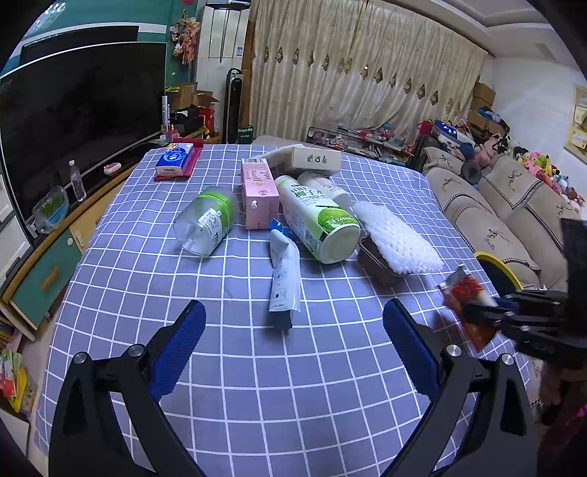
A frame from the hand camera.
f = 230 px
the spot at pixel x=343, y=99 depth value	241 cm
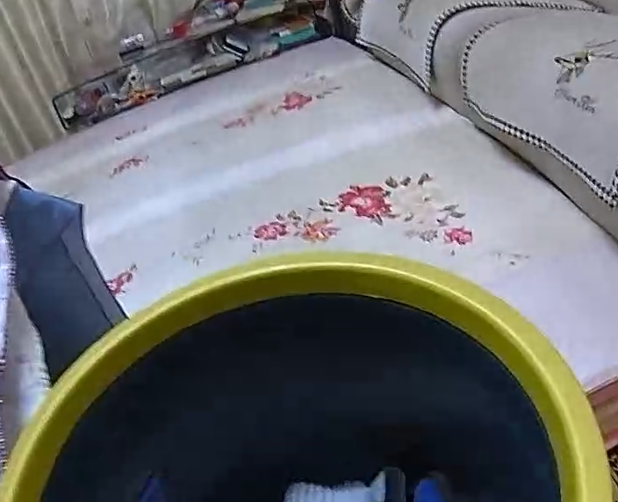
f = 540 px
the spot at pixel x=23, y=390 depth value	28 cm
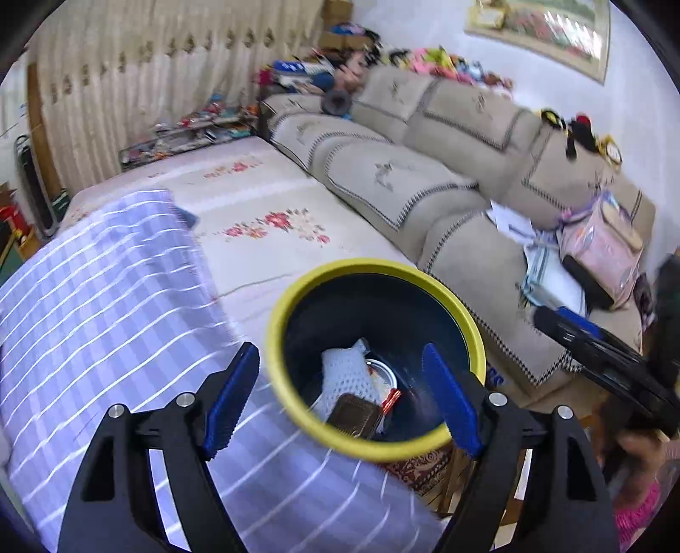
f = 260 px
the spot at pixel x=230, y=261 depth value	99 cm
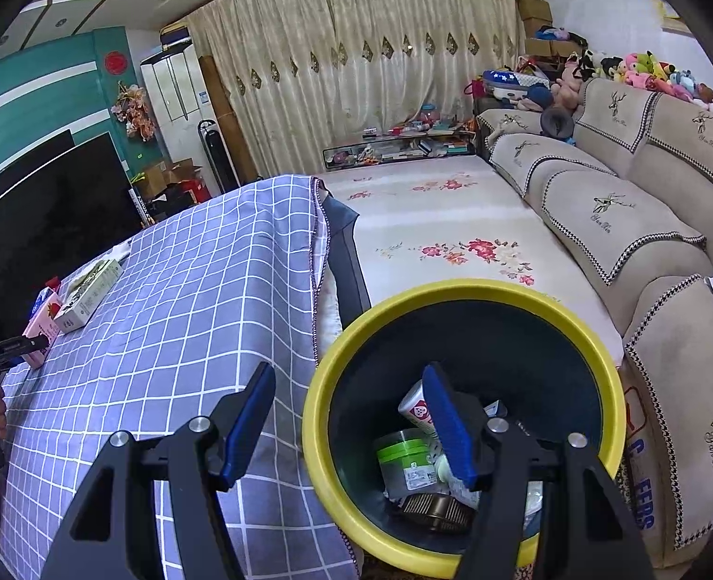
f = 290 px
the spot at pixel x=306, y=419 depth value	18 cm
